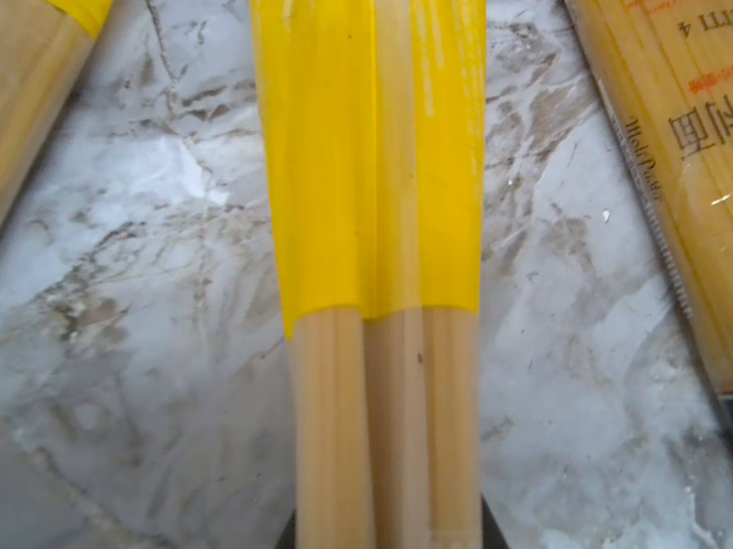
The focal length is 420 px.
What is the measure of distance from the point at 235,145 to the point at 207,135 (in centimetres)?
1.2

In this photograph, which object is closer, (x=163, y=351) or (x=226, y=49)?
(x=163, y=351)

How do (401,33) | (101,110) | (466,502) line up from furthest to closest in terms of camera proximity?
(101,110)
(401,33)
(466,502)

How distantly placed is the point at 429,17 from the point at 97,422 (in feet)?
0.479

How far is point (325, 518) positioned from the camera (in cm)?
7.0

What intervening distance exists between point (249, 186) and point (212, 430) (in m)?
0.078

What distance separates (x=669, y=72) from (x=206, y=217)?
166 millimetres

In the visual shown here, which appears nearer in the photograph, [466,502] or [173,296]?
[466,502]

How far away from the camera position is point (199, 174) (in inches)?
6.15

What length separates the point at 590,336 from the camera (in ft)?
0.444

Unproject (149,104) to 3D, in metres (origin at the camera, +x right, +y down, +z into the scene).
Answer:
(-0.081, -0.060, 0.165)

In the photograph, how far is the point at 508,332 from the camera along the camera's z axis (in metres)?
0.137

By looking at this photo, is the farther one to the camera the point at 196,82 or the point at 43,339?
the point at 196,82

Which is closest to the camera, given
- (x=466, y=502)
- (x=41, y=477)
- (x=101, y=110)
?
(x=466, y=502)

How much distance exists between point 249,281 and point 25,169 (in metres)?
0.081

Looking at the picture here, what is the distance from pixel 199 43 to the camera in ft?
0.563

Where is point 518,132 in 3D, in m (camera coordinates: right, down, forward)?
(0.059, -0.051, 0.157)

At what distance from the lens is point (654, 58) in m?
0.138

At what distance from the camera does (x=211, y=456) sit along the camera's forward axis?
0.130 meters

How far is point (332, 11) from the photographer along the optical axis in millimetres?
117

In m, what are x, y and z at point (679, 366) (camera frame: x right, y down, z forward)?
(0.106, 0.029, 0.132)

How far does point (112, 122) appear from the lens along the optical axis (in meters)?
0.163

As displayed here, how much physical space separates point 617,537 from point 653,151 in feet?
0.384
